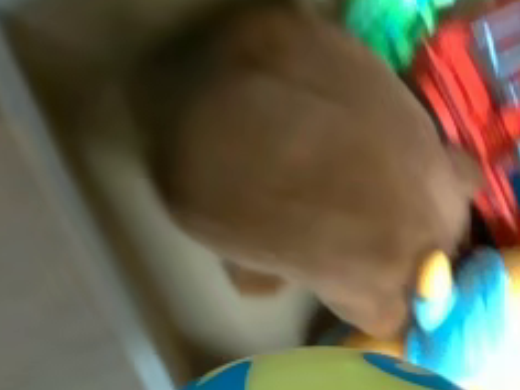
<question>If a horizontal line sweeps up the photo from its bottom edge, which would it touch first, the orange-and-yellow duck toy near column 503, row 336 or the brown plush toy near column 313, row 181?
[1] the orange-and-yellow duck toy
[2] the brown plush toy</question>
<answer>[1] the orange-and-yellow duck toy</answer>
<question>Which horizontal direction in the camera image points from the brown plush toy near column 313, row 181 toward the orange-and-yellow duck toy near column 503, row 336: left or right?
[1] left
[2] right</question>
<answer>[2] right</answer>
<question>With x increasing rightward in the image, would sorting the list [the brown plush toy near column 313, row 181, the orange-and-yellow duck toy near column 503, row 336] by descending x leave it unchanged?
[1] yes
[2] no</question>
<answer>[2] no</answer>
